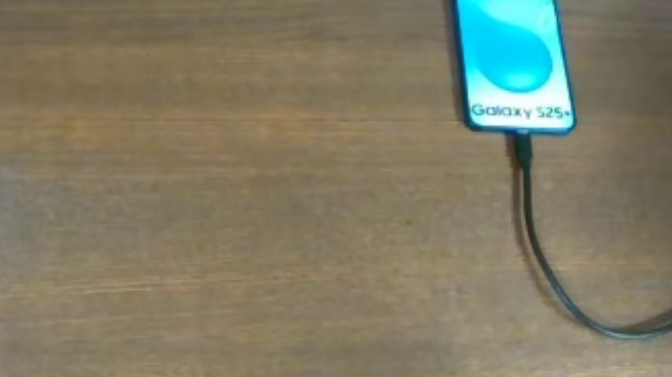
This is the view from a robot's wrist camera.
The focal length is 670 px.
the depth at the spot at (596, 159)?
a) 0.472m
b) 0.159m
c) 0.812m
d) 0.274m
a
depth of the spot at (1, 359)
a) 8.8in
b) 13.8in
b
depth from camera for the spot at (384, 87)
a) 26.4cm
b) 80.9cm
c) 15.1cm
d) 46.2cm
d
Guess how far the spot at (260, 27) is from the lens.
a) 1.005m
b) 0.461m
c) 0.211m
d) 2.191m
b
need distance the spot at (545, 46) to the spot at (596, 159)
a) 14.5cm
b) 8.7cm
b
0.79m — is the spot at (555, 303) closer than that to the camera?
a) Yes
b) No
a
